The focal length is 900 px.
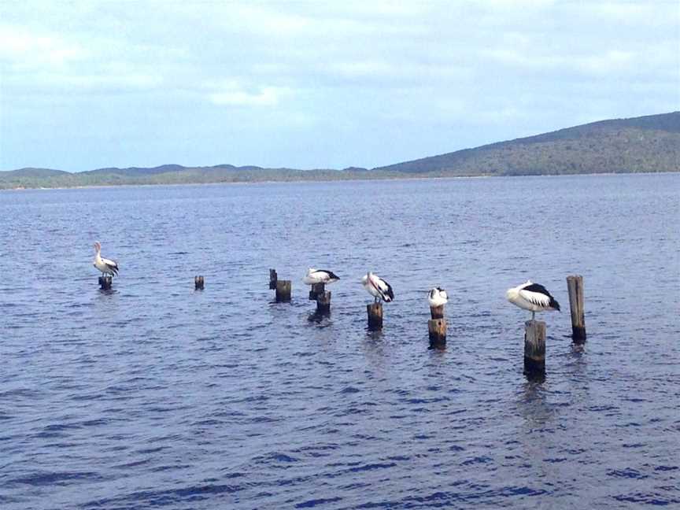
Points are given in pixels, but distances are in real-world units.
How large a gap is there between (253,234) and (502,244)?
2297 cm

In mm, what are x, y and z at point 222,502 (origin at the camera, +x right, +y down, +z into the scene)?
(-1738, 3657, 13320)

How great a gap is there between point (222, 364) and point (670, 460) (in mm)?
10738

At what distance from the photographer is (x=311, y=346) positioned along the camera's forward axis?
76.1ft

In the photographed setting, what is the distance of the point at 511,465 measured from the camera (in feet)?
47.5

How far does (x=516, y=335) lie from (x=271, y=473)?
10.9 meters

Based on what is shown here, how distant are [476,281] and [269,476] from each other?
21.0 meters

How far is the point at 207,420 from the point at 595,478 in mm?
7141

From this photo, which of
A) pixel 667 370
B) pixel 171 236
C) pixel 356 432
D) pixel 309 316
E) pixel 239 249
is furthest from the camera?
pixel 171 236

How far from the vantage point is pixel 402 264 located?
42.1 meters

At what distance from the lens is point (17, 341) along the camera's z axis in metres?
24.7

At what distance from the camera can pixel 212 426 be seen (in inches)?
656

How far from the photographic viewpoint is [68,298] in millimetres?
33250

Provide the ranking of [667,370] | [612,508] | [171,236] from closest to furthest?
[612,508], [667,370], [171,236]

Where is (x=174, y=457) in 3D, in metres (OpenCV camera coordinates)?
(-2.77, 3.38, 15.05)

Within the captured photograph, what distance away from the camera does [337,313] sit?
1102 inches

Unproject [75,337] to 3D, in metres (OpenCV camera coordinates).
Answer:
(-7.43, 2.31, 25.38)

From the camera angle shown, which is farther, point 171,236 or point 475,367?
point 171,236

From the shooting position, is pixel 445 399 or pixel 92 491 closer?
pixel 92 491

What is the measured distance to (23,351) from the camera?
922 inches

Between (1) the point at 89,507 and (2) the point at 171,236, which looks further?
(2) the point at 171,236

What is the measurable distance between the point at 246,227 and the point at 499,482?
213ft

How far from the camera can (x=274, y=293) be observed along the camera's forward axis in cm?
3262
